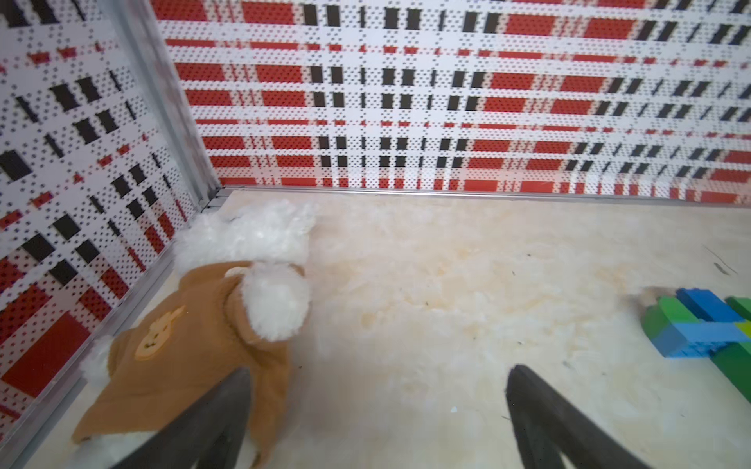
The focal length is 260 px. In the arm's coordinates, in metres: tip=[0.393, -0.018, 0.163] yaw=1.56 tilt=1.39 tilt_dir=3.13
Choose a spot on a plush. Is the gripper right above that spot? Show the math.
Plush: at (228, 316)
Where the gripper would land: below the picture
Error right in the picture ≈ -0.095 m
Error up in the picture ≈ 0.057 m
Picture right, in the arm's axes = (cos(yaw), sin(yaw)) = (cos(1.56), sin(1.56)) = (0.011, 1.000)
Picture up, in the arm's axes = (-sin(yaw), cos(yaw)) = (-1.000, 0.011)
Move = error right · picture right + error up · picture up = -0.095 · (0.011, 1.000) + 0.057 · (-1.000, 0.011) = (-0.058, -0.094) m
New position = tip + move = (0.393, -0.018) + (-0.058, -0.094) = (0.335, -0.112) m
Distance to move = √((-0.058)² + (-0.094)²) = 0.110 m
Lined up (within 0.02 m)? 0.110 ≥ 0.02, so no
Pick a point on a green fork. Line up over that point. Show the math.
Green fork: at (671, 311)
Where the gripper would land: below the picture
Error right in the picture ≈ 0.301 m
Error up in the picture ≈ 0.123 m
Picture right, in the arm's axes = (cos(yaw), sin(yaw)) = (cos(1.56), sin(1.56)) = (0.011, 1.000)
Picture up, in the arm's axes = (-sin(yaw), cos(yaw)) = (-1.000, 0.011)
Move = error right · picture right + error up · picture up = 0.301 · (0.011, 1.000) + 0.123 · (-1.000, 0.011) = (-0.120, 0.302) m
New position = tip + move = (0.393, -0.018) + (-0.120, 0.302) = (0.273, 0.284) m
Distance to move = √((-0.120)² + 0.302²) = 0.325 m
Lined up already (within 0.02 m)? 0.325 ≥ 0.02, so no
